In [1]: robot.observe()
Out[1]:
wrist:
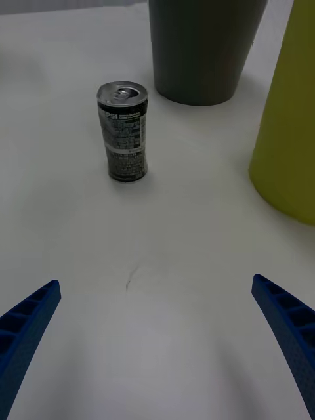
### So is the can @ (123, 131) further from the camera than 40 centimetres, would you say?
no

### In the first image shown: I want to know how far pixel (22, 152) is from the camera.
34 centimetres

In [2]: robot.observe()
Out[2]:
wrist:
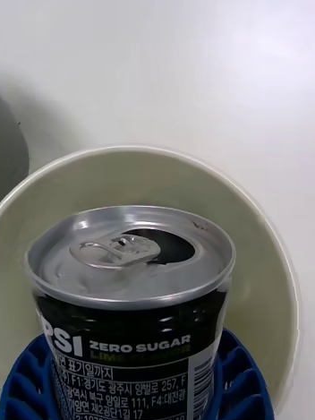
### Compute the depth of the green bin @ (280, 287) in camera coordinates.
23 centimetres

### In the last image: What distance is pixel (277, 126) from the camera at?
49 centimetres

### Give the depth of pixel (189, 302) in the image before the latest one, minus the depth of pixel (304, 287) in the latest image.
-21 centimetres

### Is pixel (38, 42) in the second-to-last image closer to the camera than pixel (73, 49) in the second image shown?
no

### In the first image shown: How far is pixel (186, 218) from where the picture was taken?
29 centimetres

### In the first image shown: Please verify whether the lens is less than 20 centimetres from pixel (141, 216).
no

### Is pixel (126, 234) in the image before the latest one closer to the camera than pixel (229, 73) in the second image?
yes

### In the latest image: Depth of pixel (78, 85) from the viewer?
50 centimetres

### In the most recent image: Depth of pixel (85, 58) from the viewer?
51 centimetres

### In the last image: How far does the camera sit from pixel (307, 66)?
51 centimetres

